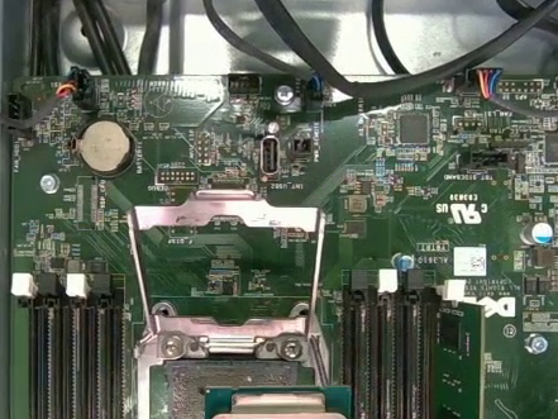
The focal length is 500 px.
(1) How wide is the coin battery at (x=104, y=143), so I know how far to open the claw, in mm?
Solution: 23 mm
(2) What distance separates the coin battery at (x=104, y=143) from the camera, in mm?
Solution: 197 mm
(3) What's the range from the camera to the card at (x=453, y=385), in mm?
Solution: 179 mm
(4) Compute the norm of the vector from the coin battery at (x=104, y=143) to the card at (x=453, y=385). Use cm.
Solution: 15.9 cm
